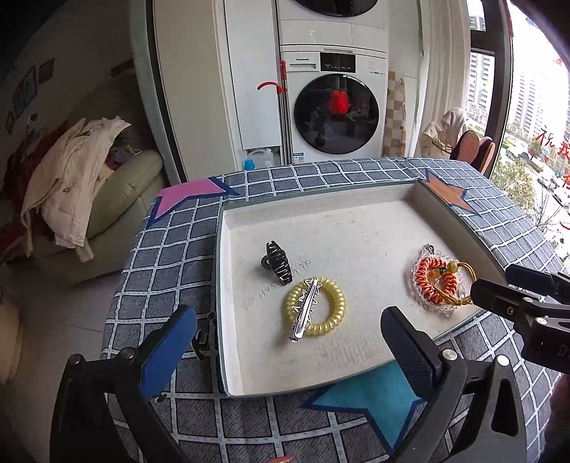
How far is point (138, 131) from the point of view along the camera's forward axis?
2.632 ft

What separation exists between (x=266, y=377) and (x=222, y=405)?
0.146ft

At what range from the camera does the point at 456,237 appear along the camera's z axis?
22.5cm

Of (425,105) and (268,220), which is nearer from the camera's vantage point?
(268,220)

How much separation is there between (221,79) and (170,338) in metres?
0.930

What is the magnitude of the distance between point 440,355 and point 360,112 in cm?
129.8

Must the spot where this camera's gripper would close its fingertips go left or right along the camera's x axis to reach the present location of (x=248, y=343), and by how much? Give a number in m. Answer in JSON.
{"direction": "left", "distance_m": 0.032}

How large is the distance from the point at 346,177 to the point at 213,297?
291mm

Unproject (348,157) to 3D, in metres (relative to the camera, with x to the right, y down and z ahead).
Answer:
(0.375, -0.525, 1.233)

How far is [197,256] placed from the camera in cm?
24.8

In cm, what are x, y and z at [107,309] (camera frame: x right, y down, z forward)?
(-88.6, 32.2, 77.4)

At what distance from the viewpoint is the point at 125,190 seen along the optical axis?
24.17 inches

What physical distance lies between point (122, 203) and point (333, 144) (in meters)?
1.109

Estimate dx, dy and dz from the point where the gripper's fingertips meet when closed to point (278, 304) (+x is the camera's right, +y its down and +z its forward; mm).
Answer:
(-8, 21, 65)

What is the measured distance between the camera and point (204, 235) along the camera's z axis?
27.7cm

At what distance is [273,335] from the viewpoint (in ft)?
0.573

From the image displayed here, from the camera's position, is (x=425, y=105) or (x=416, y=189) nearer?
(x=416, y=189)

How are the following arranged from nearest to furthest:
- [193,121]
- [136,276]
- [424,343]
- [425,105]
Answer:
[424,343] < [136,276] < [193,121] < [425,105]

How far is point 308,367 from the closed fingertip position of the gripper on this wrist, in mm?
68

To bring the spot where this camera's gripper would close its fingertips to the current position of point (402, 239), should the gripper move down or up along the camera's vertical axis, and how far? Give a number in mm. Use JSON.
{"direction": "up", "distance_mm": 39}

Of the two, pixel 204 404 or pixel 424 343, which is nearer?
pixel 424 343

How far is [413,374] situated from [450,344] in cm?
13.4

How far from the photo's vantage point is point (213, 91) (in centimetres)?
69.4

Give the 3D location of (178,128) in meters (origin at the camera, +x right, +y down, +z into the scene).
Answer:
(-0.476, -0.505, 0.782)

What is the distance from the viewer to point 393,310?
9.8cm

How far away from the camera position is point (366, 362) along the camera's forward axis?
150 millimetres

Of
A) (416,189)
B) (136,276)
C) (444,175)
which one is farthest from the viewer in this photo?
(444,175)
